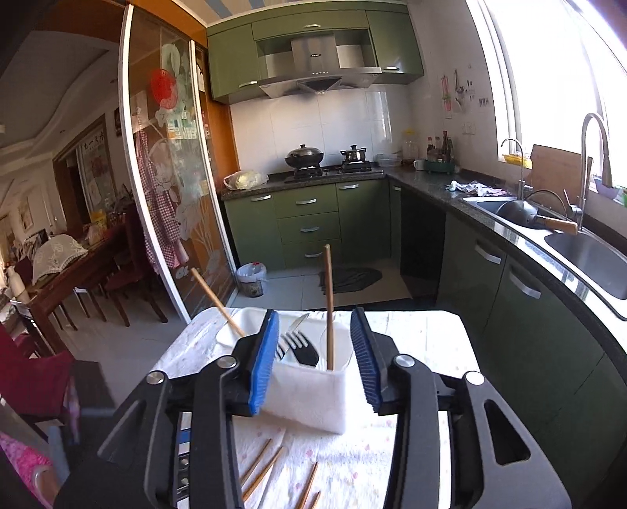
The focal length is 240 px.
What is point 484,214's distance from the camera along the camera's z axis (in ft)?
2.193

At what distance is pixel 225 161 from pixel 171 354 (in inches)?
74.17

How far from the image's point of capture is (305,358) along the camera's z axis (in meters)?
0.236

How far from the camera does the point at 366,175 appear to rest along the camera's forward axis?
1674mm

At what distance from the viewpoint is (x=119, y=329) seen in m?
1.599

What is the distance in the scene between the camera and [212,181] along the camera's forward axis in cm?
165.8

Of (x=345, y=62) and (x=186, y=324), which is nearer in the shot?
(x=186, y=324)

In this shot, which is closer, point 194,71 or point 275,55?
point 194,71

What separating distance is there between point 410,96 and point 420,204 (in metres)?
1.495

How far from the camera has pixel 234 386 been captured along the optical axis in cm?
7.0

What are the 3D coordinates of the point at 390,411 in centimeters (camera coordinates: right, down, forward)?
(2.6, 5.0, 6.4)

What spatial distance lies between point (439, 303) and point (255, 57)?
2.160 metres

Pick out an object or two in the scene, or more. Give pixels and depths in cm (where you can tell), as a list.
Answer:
- caddy (309, 396): 21.5 cm
- glass sliding door (169, 188)
- upright chopstick (329, 305)
- sink (588, 250)

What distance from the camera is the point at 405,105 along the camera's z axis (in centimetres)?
186.6

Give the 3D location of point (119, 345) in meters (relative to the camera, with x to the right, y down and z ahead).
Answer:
(-1.567, 0.714, 1.415)

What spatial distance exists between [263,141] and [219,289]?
141.9 cm

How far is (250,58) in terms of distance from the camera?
1.410 metres

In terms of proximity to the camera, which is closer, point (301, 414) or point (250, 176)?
point (301, 414)
